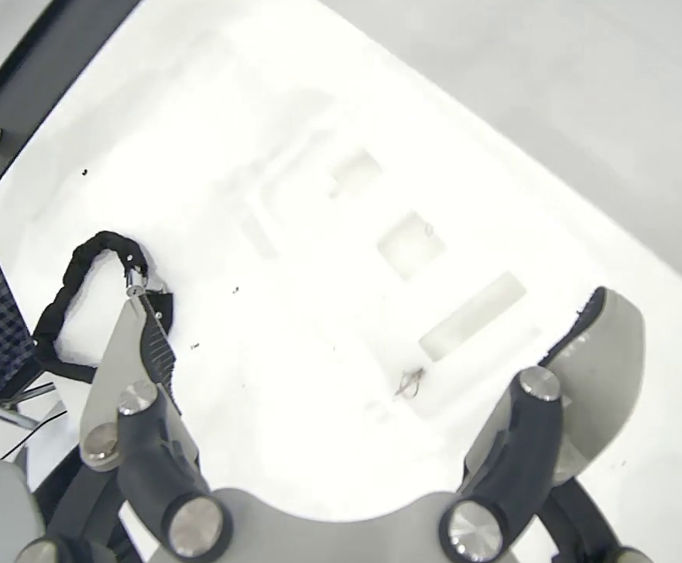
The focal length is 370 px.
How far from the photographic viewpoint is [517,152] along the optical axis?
314mm

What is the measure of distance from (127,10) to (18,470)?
0.988 meters

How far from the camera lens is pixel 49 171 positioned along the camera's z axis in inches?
22.15

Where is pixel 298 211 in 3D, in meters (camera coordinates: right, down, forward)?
(-0.044, -0.069, 0.365)

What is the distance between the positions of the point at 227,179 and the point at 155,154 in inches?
5.11

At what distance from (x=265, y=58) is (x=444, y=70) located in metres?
0.773

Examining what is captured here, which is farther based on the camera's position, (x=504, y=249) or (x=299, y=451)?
(x=299, y=451)

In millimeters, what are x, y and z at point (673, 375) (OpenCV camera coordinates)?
(265, 75, 276)

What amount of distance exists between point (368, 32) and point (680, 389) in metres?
1.245

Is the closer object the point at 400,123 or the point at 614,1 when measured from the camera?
the point at 400,123

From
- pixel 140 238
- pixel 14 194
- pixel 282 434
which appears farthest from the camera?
pixel 14 194

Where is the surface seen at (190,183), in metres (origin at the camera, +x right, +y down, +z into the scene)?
(-0.191, -0.122, 0.463)

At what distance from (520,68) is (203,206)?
0.956m

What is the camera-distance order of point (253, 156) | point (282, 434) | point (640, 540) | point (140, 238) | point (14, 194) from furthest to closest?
1. point (14, 194)
2. point (140, 238)
3. point (253, 156)
4. point (282, 434)
5. point (640, 540)

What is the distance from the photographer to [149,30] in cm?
52.9

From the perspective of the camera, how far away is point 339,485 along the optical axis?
0.352m

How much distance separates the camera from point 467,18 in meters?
1.020

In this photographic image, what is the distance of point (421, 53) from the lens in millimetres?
1058

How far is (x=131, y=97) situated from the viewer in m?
0.523

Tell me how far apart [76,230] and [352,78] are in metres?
0.435

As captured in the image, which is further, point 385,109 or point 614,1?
point 614,1

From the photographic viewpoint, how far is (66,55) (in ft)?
2.954

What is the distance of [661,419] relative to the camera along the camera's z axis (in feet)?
0.903
